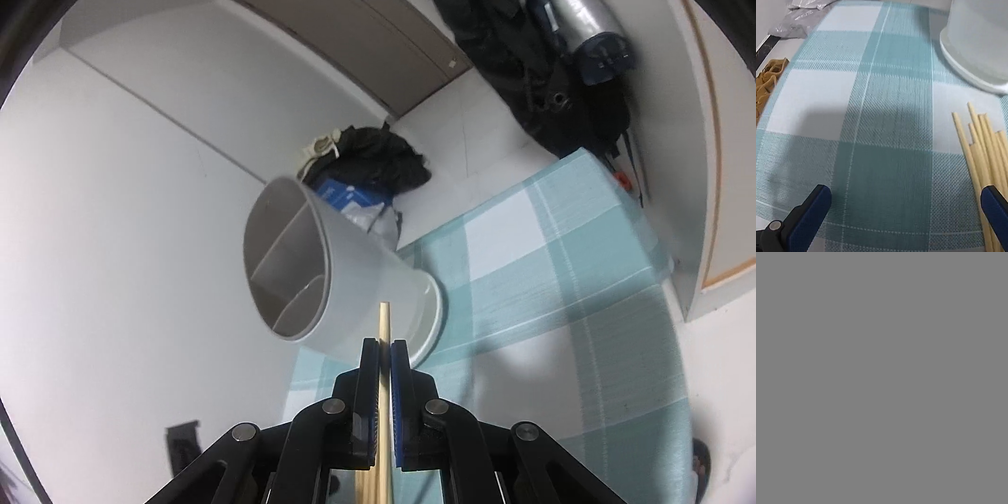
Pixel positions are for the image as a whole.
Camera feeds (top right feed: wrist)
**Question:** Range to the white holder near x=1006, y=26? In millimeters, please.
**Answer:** 87 mm, roughly.

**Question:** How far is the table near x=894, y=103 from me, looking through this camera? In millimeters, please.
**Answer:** Maybe 148 mm.

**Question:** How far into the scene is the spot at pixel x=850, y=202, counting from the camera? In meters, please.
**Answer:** Estimated at 0.113 m.

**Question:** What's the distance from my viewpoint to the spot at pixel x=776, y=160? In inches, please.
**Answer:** It's about 4.9 in away.

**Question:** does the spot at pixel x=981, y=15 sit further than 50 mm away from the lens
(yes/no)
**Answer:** Yes.

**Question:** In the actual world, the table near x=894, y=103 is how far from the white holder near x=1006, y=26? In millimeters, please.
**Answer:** Around 110 mm, point to point.

